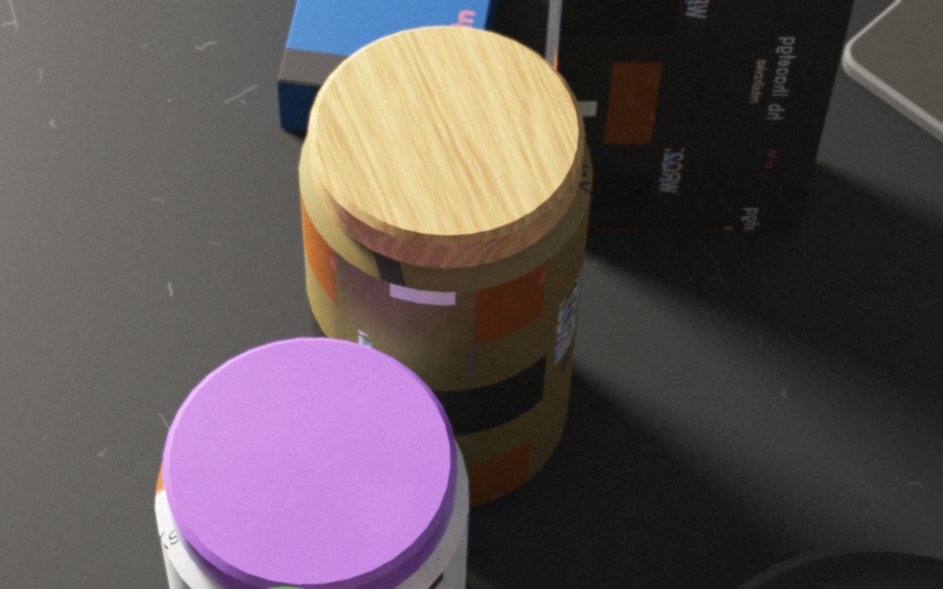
Q: am i right that pixel <426, 9> is further from camera than the jar at pixel <313, 475>
(yes/no)
A: yes
Q: If I'm looking through this camera, how far away is pixel <278, 336> (inches)?
A: Looks like 30.9 inches.
Q: Give me the range from the camera to pixel <390, 412>. (Unit: inches)
A: It's about 25.2 inches away.
